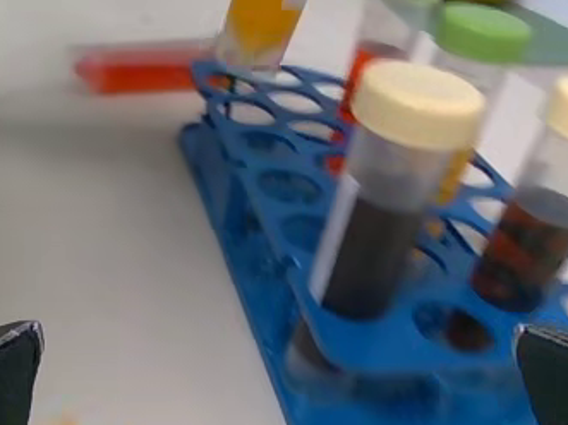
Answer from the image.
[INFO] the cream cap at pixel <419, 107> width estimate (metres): 0.032
